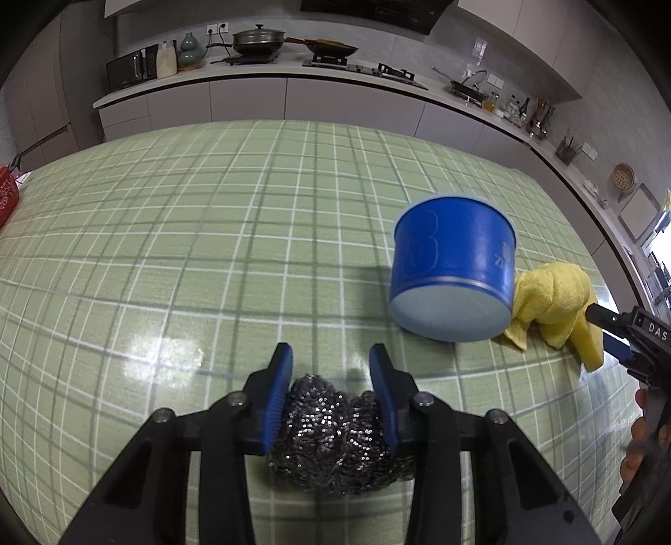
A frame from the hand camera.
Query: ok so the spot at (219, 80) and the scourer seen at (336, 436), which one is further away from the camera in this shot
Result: spot at (219, 80)
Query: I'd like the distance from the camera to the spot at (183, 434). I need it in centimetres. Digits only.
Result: 6.2
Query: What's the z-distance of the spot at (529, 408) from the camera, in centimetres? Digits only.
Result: 12.8
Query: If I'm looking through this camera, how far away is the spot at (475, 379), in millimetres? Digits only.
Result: 139
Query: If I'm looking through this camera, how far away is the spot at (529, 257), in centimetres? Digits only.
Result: 22.4
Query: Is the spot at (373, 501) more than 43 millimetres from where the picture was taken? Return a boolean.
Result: true
